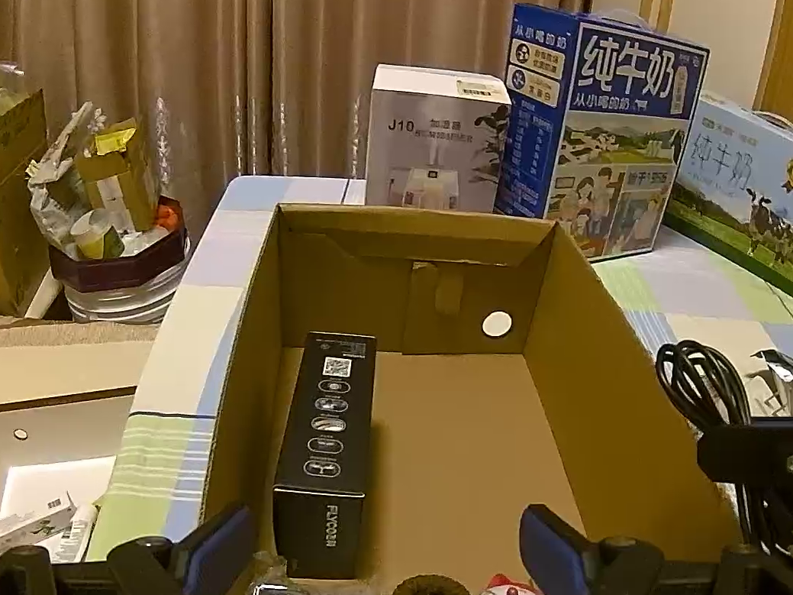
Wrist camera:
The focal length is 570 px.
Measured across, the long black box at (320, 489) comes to 44 mm.
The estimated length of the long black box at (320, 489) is 145 mm.
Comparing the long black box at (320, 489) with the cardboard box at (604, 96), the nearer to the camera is the long black box.
